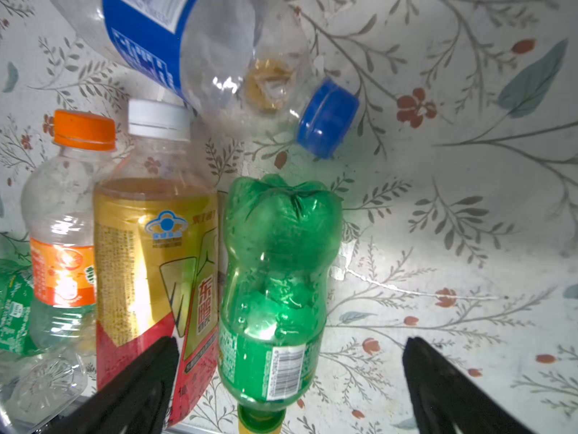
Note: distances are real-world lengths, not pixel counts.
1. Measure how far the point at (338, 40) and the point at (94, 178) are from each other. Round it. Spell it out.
Seventeen centimetres
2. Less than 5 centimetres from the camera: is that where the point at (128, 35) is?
No
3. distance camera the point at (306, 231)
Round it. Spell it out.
Eleven centimetres
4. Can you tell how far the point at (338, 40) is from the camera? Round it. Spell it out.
Thirteen centimetres
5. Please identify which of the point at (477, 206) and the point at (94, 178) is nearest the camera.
The point at (477, 206)
